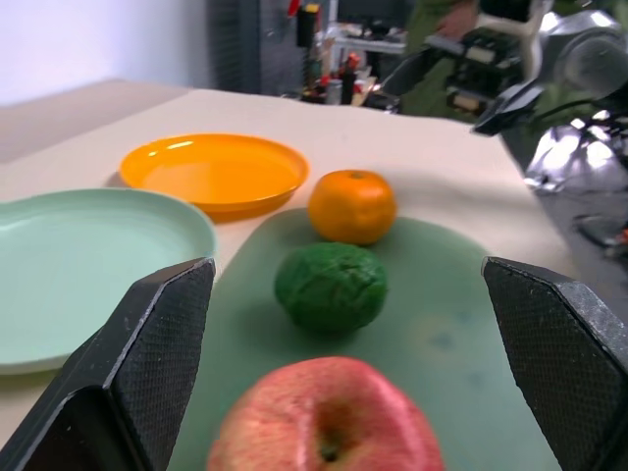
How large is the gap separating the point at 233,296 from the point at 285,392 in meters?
0.138

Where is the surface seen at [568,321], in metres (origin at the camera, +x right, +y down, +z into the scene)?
(0.045, 0.015, 0.068)

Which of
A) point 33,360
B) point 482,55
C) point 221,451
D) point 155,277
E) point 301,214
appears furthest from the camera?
point 301,214

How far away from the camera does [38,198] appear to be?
30.9 centimetres

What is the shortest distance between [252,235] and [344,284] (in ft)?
0.447

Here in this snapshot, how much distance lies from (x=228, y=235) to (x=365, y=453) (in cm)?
23.8

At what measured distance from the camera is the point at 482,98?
302mm

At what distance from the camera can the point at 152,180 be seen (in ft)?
1.322

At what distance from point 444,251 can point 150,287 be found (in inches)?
11.38

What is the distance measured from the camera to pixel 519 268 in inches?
3.34

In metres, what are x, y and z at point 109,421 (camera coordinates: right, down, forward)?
(-0.031, 0.028, 0.058)

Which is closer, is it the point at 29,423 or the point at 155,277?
the point at 29,423

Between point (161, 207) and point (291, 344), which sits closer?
point (291, 344)

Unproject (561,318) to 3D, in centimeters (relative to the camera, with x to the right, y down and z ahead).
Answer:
(4.5, 1.5, 7.0)

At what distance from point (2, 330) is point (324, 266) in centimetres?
18.5

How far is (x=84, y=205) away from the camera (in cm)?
32.7

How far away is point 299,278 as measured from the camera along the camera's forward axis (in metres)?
0.215

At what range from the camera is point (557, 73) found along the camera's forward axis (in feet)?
1.121

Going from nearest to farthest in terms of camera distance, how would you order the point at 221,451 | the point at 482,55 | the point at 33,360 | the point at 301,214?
the point at 221,451 < the point at 33,360 < the point at 482,55 < the point at 301,214

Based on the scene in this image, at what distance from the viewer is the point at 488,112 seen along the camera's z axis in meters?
0.250

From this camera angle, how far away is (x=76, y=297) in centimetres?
24.4

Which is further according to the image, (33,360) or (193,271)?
(33,360)

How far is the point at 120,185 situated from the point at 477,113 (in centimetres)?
34.1
